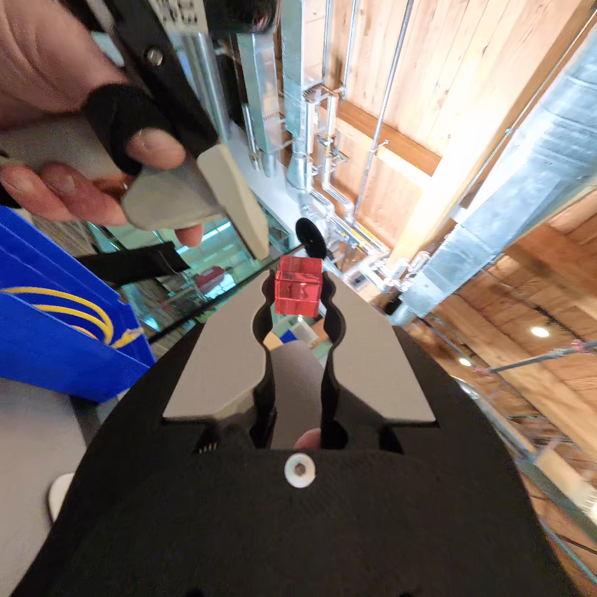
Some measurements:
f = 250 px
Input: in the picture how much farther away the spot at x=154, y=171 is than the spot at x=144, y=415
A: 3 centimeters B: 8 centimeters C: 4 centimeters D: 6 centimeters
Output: D
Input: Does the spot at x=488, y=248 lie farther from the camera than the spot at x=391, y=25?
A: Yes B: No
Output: B
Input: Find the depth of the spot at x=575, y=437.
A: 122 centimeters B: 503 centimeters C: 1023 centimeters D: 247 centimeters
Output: D
